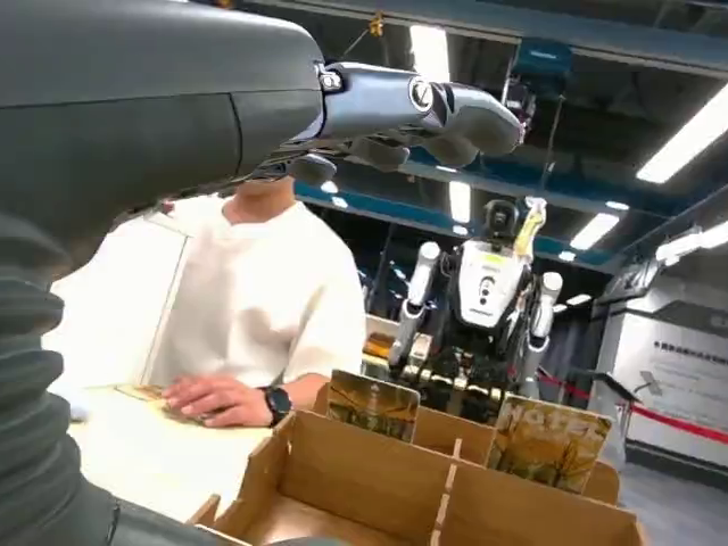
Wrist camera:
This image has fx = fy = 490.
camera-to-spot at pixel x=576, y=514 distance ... 0.22 metres.
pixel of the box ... x=408, y=490
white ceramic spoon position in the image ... Can't see any white ceramic spoon.
